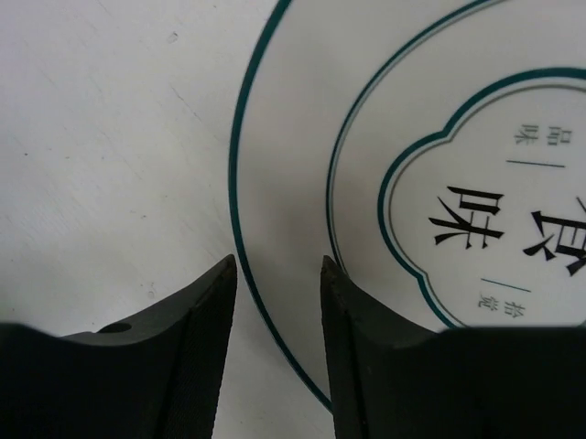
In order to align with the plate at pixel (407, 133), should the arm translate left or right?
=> right
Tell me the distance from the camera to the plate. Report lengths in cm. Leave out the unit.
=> 13
